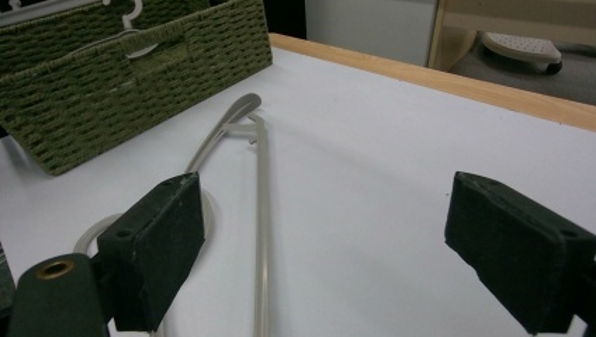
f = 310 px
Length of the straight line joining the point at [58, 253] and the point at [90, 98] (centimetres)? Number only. 18.5
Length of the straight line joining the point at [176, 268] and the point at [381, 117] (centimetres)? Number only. 35.3
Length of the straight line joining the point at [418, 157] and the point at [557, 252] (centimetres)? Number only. 27.8
